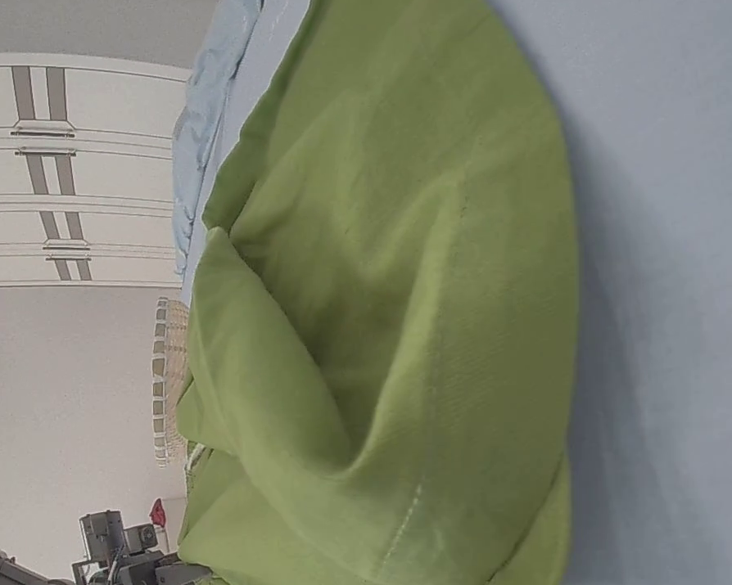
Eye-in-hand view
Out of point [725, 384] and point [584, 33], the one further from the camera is point [584, 33].
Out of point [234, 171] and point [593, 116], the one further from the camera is point [234, 171].
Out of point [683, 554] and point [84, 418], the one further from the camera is point [84, 418].
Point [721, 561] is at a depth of 4.2cm.
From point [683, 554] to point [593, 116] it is 8.8cm.
